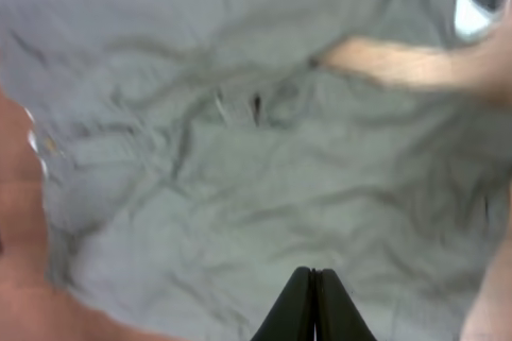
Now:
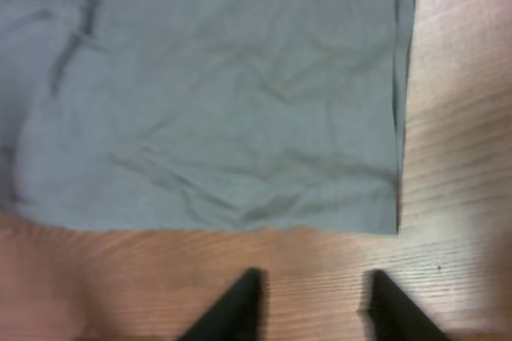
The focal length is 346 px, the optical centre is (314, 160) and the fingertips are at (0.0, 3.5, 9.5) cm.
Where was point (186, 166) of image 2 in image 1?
[245, 307]
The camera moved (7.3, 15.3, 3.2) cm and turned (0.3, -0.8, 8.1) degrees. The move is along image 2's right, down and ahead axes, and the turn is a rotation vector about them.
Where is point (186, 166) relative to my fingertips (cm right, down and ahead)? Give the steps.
Same point in image 1: (245, 307)
Lens distortion: small
Without the rotation = (245, 307) rotated by (-0.3, 0.8, -8.1) degrees = (271, 317)
Parallax in y = 317 − 166 = 151 px
Pixels from centre = 317 − 160 = 157 px
Depth = (focal length × move down − pixels from centre × move ahead) / parallax = (346 × 15.3 − 157 × 3.2) / 151 = (5293.8 − 502.4) / 151 = 4791.4 / 151 = 31.7 cm
Right of the camera = (x − centre x) × depth / focal length = (186 − 314) × 31.7 / 346 = -11.7 cm
Down from the camera = (y − centre y) × depth / focal length = (166 − 160) × 31.7 / 346 = 0.5 cm
From the fingertips = (right, down, depth) − fingertips = (-11.7, 0.5, 31.7) − (0.0, 3.5, 9.5) = (-11.7, -3.0, 22.2) cm
Is that point where the fingertips would close? no
